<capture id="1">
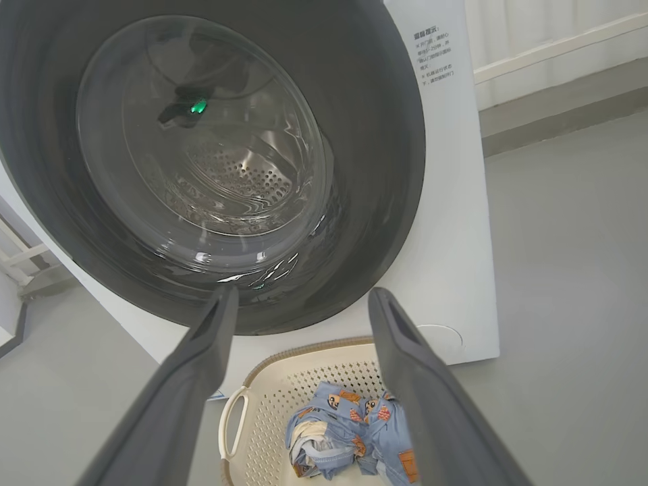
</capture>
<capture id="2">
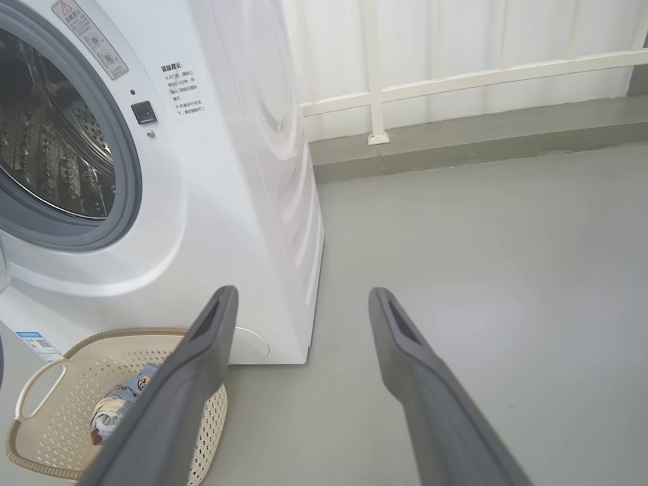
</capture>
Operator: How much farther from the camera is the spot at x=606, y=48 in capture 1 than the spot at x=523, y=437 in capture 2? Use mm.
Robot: 772 mm
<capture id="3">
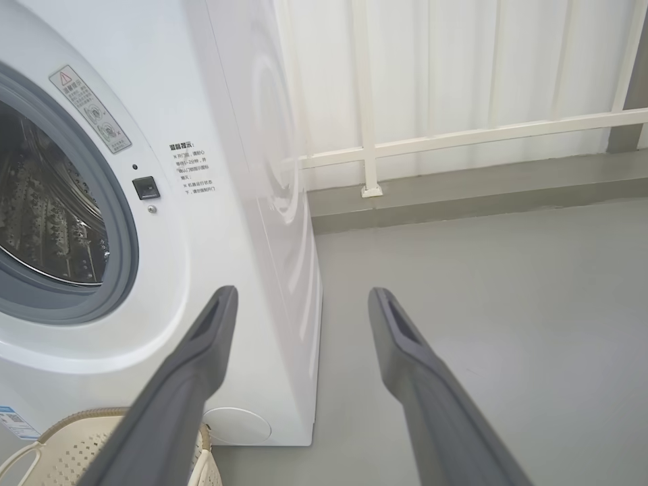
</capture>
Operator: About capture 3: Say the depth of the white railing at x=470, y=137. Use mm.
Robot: Around 1196 mm
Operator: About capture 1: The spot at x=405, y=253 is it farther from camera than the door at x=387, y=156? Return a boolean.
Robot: True
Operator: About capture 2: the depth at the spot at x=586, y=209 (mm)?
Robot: Around 853 mm
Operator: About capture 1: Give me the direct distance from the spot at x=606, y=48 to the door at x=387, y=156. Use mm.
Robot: Around 1409 mm
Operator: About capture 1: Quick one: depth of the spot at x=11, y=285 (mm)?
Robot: Around 1652 mm
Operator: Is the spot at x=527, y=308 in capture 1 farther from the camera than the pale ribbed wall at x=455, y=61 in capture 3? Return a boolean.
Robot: False
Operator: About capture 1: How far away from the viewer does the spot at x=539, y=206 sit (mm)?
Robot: Around 870 mm
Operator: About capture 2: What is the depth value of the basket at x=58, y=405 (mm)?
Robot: Around 481 mm
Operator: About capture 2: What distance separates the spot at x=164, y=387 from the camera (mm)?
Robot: Around 65 mm
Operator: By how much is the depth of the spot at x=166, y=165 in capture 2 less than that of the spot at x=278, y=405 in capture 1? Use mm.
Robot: 175 mm
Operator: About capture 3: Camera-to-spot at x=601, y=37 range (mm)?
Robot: Around 1056 mm
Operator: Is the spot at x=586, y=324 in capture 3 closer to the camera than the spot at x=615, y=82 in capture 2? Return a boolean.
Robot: True
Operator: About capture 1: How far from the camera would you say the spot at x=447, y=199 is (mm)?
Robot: Around 399 mm
